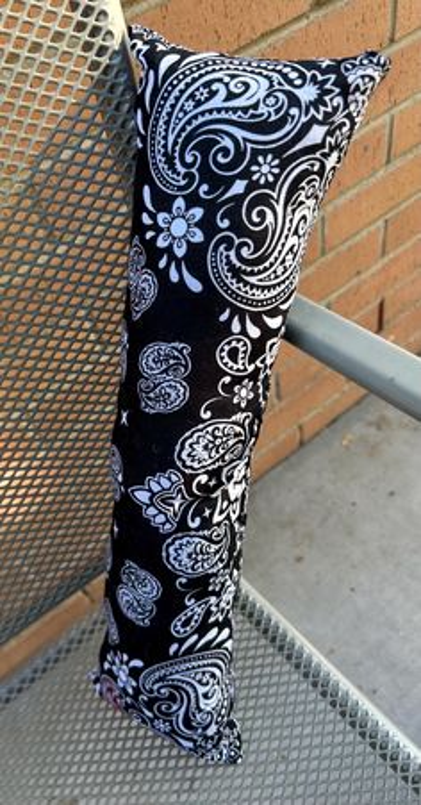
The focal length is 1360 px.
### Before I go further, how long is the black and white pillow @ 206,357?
40.0 centimetres

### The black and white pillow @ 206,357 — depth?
80.8 centimetres

